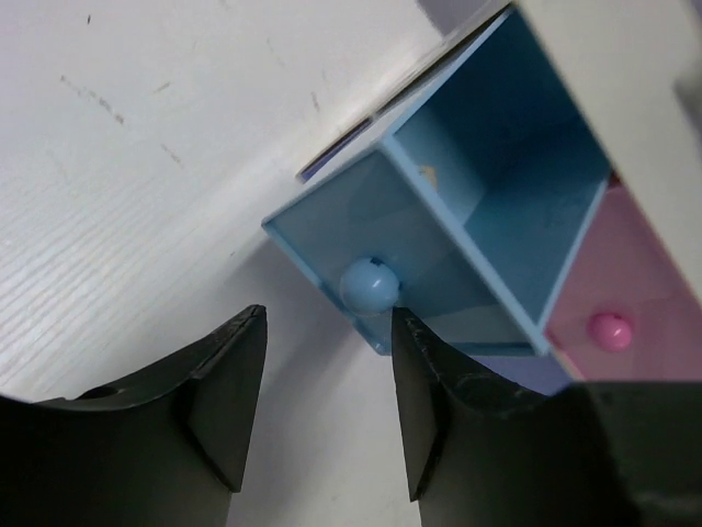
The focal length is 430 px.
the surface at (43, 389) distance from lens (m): 0.180
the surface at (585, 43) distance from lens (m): 0.160
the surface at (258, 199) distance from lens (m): 0.251
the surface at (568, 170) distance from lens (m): 0.178
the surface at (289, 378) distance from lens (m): 0.241
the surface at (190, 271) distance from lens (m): 0.223
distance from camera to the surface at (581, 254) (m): 0.188
